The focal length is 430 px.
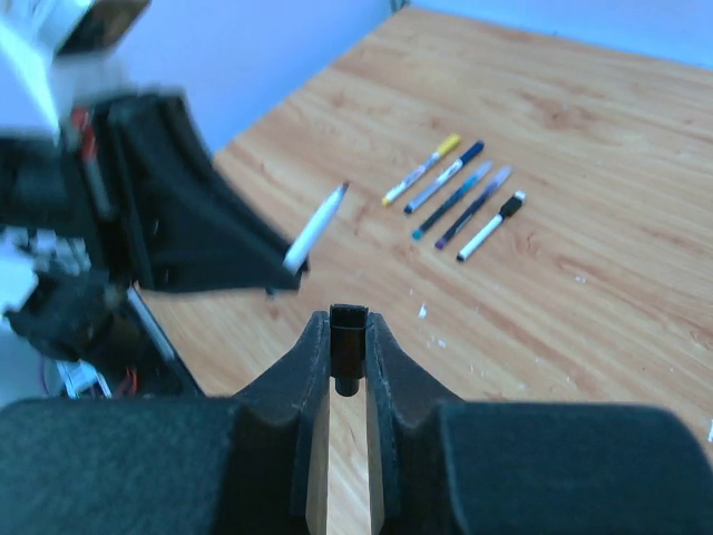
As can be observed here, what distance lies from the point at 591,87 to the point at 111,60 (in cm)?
58.7

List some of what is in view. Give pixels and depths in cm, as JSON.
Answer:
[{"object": "small black cap", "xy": [347, 348], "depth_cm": 14.1}]

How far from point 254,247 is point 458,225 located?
32.6cm

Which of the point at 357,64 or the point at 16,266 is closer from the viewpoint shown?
the point at 16,266

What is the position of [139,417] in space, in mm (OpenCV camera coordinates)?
(-16, 12, 33)

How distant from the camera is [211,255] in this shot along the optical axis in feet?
0.76

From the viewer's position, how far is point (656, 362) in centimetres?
36.8

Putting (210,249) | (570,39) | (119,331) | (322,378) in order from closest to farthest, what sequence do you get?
(322,378) → (210,249) → (119,331) → (570,39)

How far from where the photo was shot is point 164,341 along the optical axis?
0.53 metres

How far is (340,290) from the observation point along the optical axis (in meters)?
0.50

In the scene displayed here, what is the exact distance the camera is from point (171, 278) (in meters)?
0.24

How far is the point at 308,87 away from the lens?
77.2cm

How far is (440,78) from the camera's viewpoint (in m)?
0.68

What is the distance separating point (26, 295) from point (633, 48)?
0.80 m

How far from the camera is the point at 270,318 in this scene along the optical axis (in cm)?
50.8

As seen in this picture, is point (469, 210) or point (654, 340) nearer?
point (654, 340)

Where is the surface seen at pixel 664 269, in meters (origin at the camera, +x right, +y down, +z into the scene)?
(0.299, 0.004, 0.411)

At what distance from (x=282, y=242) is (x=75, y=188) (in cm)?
10.1
